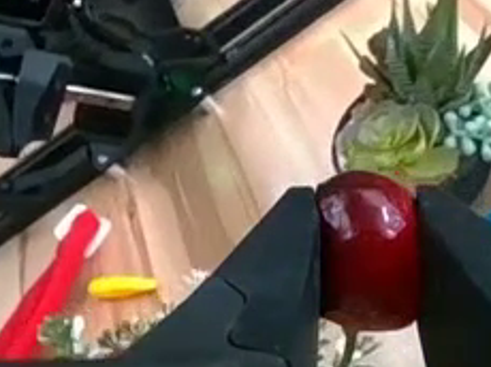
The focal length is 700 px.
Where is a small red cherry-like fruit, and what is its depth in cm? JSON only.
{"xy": [366, 203], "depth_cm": 9.7}
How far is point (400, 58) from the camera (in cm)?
41.0
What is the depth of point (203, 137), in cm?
60.8
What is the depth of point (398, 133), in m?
0.403
